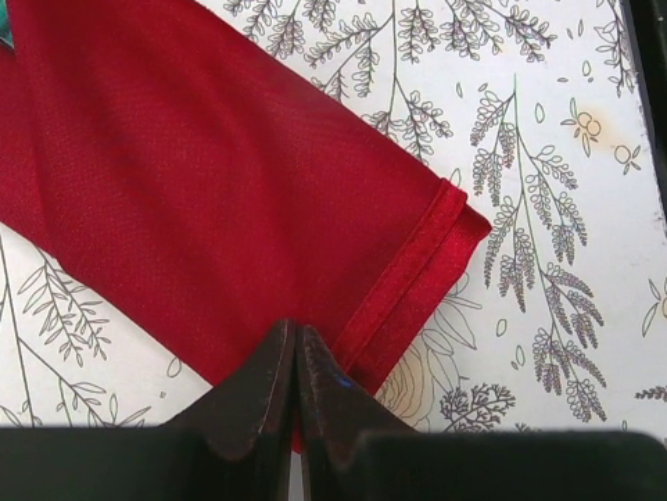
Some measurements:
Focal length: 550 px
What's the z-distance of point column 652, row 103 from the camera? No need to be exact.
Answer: 19 cm.
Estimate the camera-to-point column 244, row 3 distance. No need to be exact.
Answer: 17 cm.
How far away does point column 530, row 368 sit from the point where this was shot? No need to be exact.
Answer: 17 cm.
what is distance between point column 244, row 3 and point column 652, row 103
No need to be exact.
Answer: 14 cm.
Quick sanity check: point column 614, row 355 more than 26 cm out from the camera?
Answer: No.
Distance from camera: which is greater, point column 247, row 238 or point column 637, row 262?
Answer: Point column 637, row 262.
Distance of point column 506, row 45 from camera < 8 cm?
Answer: No.
